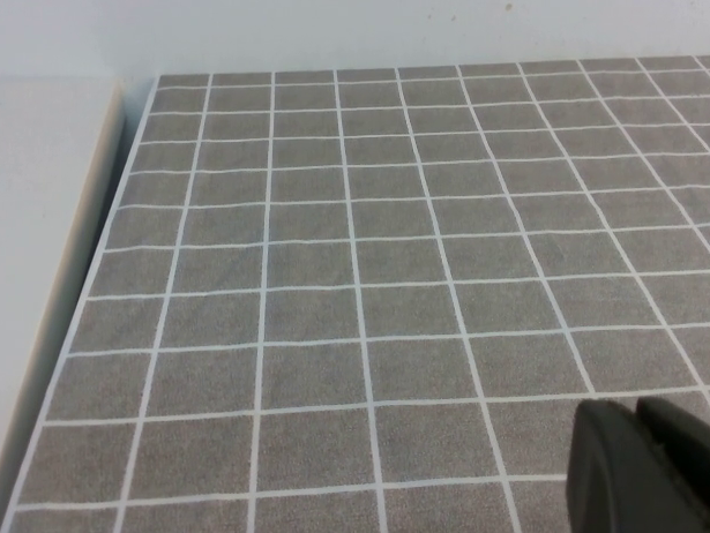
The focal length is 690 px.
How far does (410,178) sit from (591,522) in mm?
382

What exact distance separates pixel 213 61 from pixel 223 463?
0.393m

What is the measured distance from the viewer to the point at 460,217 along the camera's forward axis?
17.07 inches

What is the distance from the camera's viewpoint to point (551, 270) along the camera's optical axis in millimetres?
394

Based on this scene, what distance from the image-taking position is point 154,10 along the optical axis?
55.5cm

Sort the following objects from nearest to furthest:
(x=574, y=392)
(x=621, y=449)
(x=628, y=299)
(x=621, y=449), (x=574, y=392), (x=628, y=299)

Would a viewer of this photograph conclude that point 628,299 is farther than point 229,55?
No

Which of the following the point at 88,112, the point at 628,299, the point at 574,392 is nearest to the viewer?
the point at 574,392

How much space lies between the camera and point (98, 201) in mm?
470

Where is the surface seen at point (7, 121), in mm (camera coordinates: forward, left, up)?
(528, 260, 109)

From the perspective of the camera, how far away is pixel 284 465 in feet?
0.963

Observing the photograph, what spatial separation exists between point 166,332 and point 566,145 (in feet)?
1.020

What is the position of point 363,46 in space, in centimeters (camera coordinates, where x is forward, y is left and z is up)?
(58.9, -0.7, 18.5)

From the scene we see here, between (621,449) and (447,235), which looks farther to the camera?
(447,235)

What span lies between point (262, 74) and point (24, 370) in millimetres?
343

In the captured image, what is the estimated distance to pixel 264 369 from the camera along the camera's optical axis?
33.5 centimetres

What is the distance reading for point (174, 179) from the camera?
467mm

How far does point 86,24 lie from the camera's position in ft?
1.832

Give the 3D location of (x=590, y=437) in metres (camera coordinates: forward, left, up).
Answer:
(0.102, -0.034, -0.025)

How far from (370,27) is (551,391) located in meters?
0.369

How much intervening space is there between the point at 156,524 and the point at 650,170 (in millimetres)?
381

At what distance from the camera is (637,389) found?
326mm

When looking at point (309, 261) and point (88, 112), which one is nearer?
point (309, 261)
